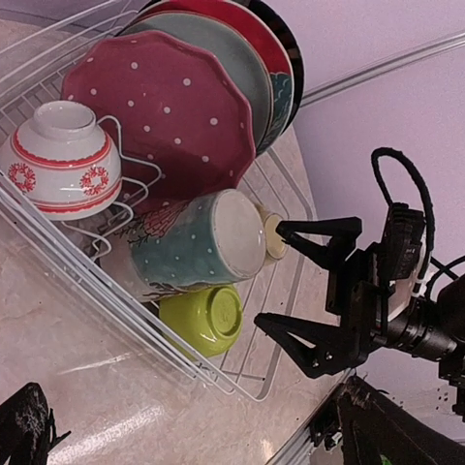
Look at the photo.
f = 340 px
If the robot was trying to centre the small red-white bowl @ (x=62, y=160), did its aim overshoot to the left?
No.
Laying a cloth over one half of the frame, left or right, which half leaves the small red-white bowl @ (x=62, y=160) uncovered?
Right.
